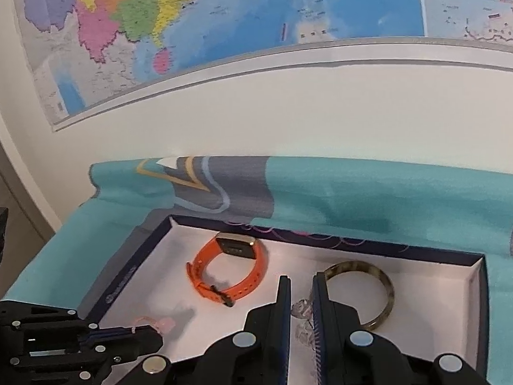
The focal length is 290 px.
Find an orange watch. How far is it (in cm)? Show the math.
Location: (236, 245)
Edge pixels: (202, 295), (257, 240)
Size in the image = √((257 − 202)² + (295 − 240)²) = 78 px
Actual size ≈ 6.5 cm
Depth = focal length × actual size ÷ size in the image = 290 × 6.5 ÷ 78 = 24.2 cm
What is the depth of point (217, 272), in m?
0.25
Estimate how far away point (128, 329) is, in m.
0.17
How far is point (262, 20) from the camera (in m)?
0.21
